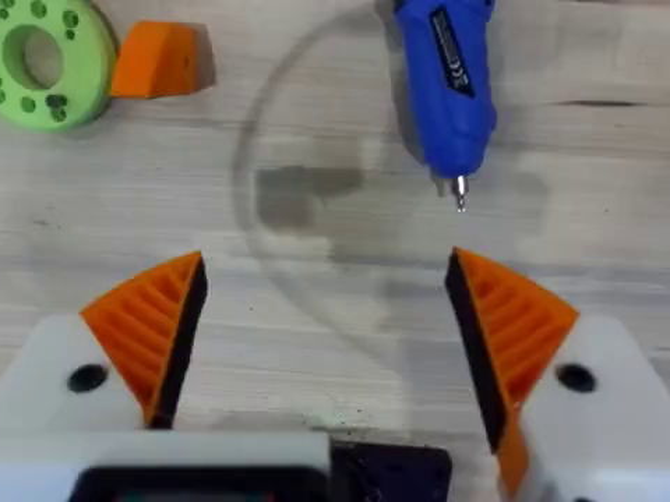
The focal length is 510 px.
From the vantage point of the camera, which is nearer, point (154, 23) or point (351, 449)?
point (154, 23)

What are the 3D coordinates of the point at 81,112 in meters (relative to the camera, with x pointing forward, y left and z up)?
(0.314, 0.159, 0.087)

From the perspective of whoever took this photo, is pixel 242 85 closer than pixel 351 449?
Yes

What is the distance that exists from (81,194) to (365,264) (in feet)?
0.675

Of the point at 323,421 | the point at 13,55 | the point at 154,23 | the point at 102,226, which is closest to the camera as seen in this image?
the point at 154,23

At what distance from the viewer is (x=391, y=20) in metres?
0.315

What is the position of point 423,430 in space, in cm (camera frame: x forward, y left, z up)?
(41.5, -7.1, -14.4)

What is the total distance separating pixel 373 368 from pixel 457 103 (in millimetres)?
209

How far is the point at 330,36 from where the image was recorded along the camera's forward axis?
1.045ft

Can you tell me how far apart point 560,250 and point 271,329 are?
21.6 cm

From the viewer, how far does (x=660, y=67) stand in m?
0.324

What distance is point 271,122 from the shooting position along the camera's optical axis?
336 mm

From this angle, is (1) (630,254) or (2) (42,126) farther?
(1) (630,254)

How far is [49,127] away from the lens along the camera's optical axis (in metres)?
0.318

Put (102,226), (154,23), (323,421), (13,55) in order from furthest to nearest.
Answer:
1. (323,421)
2. (102,226)
3. (13,55)
4. (154,23)

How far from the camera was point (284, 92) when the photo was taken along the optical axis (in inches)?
12.98

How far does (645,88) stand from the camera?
328 mm

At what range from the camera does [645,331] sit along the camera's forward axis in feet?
1.261

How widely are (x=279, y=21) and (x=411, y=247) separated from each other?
173 mm

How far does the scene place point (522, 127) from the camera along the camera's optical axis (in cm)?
33.7

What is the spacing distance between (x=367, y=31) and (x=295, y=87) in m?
0.057

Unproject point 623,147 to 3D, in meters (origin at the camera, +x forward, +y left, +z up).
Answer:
(0.340, -0.189, 0.068)

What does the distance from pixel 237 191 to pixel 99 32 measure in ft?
0.419
